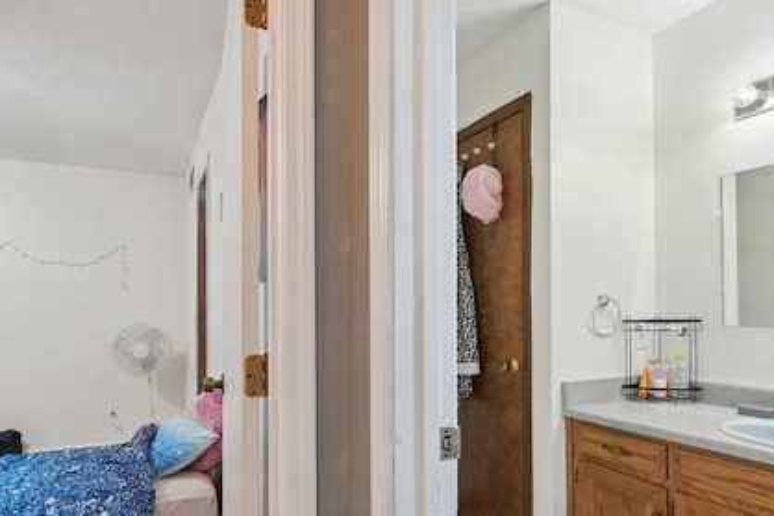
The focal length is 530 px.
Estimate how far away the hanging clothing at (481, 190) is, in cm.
253.9
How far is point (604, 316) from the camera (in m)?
2.355
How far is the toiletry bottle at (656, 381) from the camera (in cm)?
228.1
